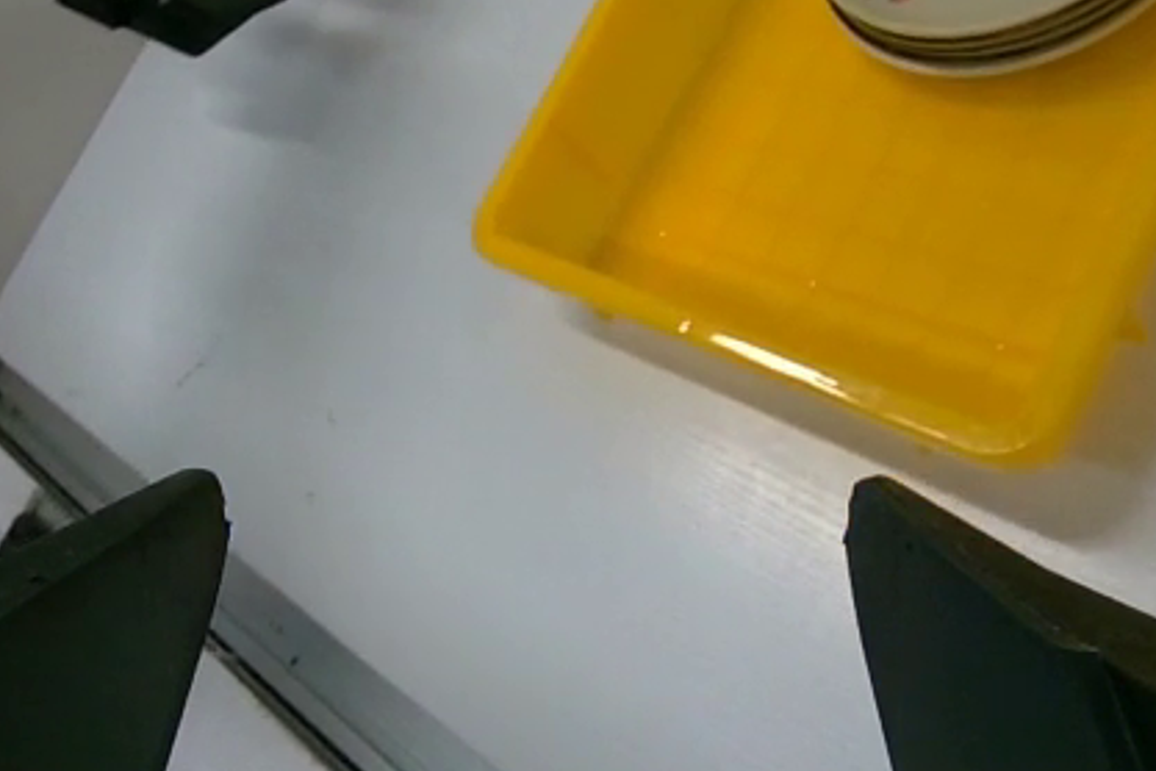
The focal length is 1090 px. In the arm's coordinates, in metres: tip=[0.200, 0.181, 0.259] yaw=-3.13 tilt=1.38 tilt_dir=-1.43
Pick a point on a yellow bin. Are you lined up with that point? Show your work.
Yellow bin: at (927, 250)
Where the gripper would land if lowered straight down: (998, 727)
Error right in the picture ≈ 0.004 m
Error up in the picture ≈ 0.167 m
Picture right, in the arm's axes = (cos(yaw), sin(yaw)) = (cos(-3.13), sin(-3.13)) = (-1.000, -0.012)
Picture up, in the arm's axes = (-sin(yaw), cos(yaw)) = (0.012, -1.000)
Move = error right × picture right + error up × picture up = 0.004 × (-1.000, -0.012) + 0.167 × (0.012, -1.000) = (-0.002, -0.167) m
New position = tip + move = (0.200, 0.181) + (-0.002, -0.167) = (0.198, 0.014) m
Length of the move = √((-0.002)² + (-0.167)²) = 0.167 m
Lined up (within 0.02 m)? 0.167 ≥ 0.02, so no
